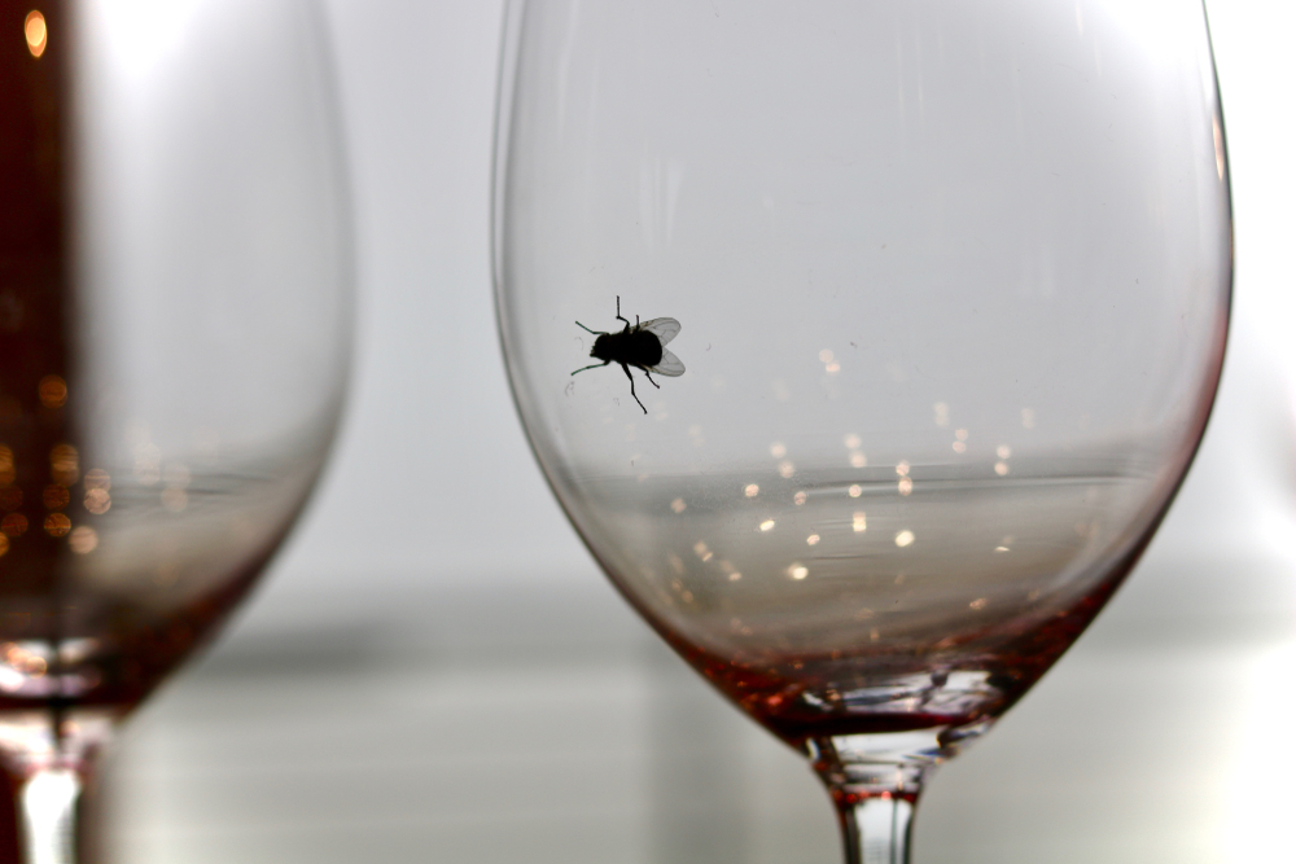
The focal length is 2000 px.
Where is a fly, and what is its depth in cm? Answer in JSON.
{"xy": [638, 349], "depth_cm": 20.1}
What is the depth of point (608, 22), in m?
0.208
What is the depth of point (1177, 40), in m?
0.206
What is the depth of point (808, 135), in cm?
19.6
